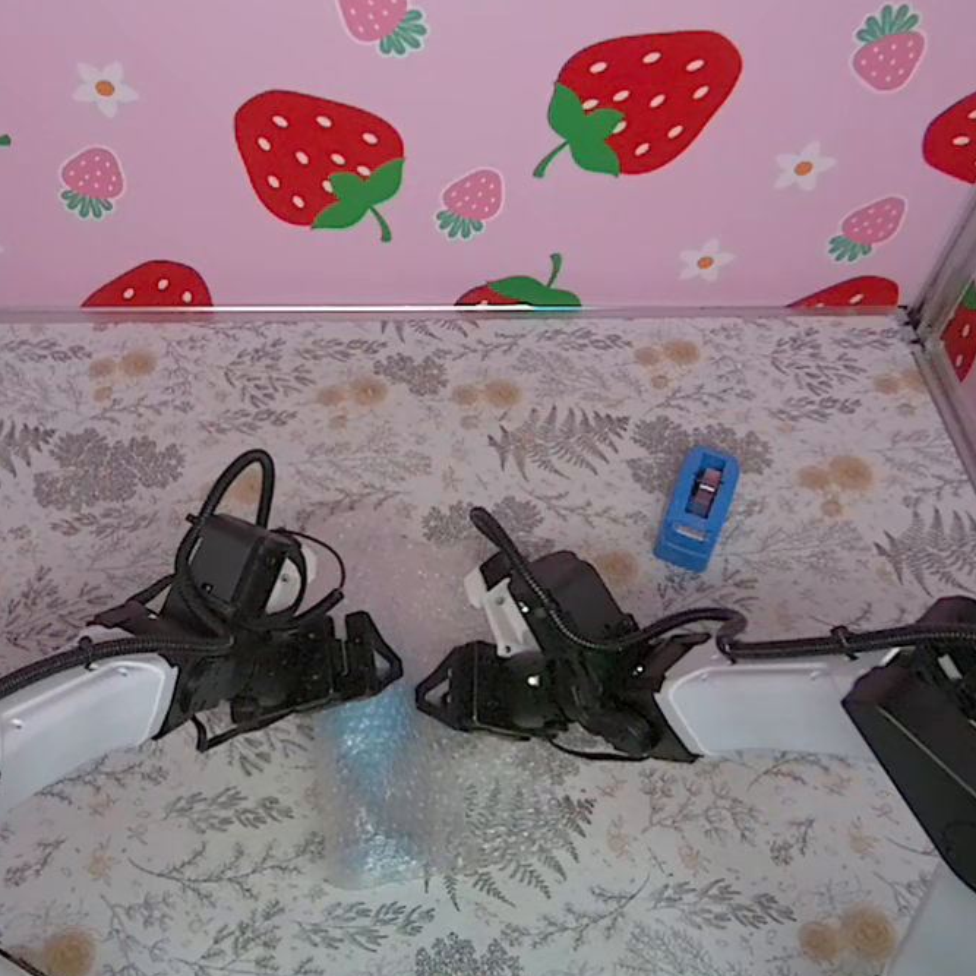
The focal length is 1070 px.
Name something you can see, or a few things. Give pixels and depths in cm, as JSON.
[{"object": "blue tape dispenser", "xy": [700, 507], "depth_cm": 102.8}]
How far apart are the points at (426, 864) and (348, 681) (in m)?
0.175
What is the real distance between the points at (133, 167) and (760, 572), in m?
0.752
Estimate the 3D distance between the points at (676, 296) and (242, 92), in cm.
55.7
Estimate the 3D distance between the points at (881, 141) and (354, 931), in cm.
91.3
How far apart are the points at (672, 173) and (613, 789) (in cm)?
63.2
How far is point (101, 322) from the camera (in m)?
1.242
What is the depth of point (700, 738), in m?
0.675
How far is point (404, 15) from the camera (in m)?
1.001
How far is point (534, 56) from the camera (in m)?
1.029
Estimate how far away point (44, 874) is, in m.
0.851
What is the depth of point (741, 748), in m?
0.643
